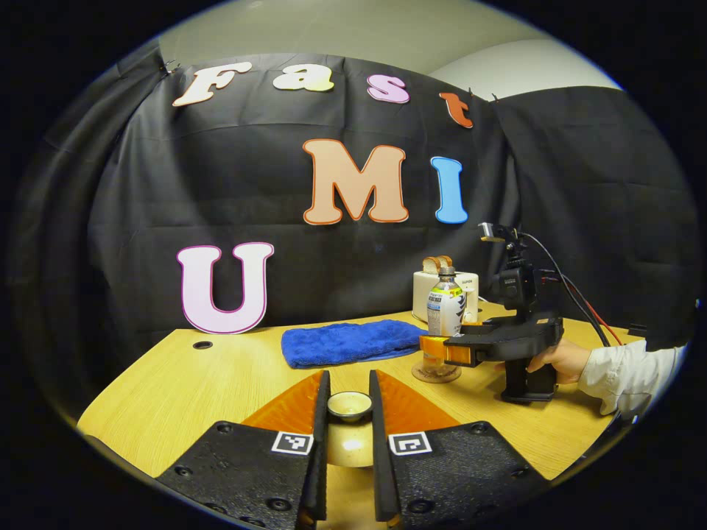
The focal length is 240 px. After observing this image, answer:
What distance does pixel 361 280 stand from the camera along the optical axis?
808 millimetres

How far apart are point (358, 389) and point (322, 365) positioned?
113 millimetres

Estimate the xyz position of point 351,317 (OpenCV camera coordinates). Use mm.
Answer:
(-6, 210, 809)

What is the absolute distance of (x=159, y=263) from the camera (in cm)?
56.5

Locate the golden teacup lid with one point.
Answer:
(349, 406)

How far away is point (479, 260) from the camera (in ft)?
3.186

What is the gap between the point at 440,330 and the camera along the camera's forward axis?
1.129 feet

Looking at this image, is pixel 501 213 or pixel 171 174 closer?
pixel 171 174

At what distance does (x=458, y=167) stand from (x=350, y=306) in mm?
813

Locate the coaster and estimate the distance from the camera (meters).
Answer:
(434, 377), 0.342 meters

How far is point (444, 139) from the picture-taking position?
86.5 cm

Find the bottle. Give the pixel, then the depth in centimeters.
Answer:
(445, 312), 33.6 centimeters

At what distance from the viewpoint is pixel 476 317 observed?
605 millimetres

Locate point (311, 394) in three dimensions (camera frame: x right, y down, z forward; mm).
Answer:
(-25, 86, 118)

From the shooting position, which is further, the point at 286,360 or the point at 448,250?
the point at 448,250

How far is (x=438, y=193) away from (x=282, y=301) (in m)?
0.748

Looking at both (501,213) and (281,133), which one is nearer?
(281,133)

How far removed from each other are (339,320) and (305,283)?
189 mm

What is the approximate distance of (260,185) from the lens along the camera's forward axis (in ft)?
2.182

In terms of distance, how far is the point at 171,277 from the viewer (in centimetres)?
58.6
